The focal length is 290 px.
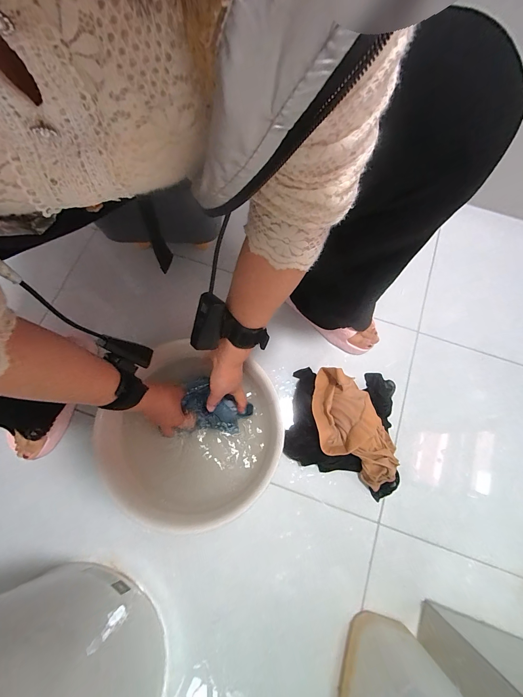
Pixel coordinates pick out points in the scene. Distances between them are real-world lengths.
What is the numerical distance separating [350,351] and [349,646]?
0.507 m

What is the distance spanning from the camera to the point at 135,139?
0.528 ft

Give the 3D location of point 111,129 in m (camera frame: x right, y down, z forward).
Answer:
(-0.082, -0.119, 0.159)

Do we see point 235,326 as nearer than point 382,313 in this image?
Yes

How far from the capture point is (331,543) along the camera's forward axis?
0.540 metres

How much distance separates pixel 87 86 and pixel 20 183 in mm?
71

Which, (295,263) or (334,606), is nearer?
(295,263)

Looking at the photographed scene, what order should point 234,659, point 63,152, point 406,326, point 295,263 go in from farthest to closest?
point 406,326 → point 234,659 → point 295,263 → point 63,152

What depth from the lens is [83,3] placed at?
12.0 centimetres

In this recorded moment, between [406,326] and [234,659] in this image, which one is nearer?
[234,659]

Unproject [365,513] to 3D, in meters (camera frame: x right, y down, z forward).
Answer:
(0.197, 0.312, 0.549)

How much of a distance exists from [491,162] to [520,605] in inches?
27.74

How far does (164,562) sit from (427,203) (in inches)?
26.34

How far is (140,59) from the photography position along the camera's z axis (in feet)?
0.433

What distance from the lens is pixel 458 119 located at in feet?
0.804

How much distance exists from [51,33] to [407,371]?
0.670m

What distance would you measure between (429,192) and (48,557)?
31.15 inches

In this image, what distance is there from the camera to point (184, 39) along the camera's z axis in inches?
4.84

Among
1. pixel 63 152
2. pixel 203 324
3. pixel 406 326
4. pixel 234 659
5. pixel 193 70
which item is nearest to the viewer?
pixel 193 70

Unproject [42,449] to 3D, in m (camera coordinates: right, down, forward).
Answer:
(-0.413, 0.191, 0.549)

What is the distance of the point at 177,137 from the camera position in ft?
0.548

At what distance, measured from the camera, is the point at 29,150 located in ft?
0.540

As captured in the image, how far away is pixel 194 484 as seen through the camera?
507 millimetres
